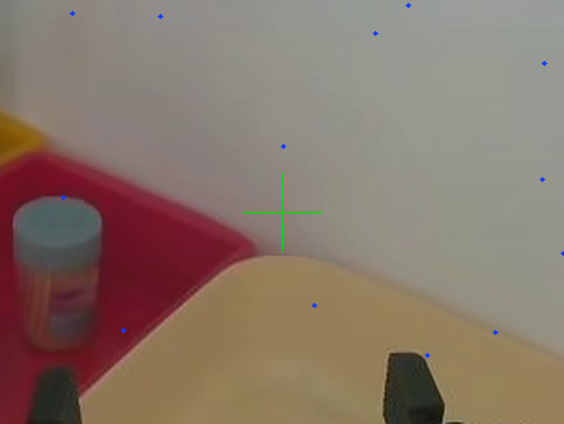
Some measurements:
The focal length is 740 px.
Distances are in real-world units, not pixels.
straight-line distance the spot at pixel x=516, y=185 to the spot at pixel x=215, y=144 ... 17.4 cm
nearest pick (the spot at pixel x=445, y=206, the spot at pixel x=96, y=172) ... the spot at pixel x=445, y=206
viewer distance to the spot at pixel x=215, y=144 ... 44.7 cm
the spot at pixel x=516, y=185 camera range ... 37.2 cm
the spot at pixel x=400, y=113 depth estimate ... 38.6 cm
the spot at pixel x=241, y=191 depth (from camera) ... 45.0 cm
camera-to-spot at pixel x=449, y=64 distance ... 36.5 cm
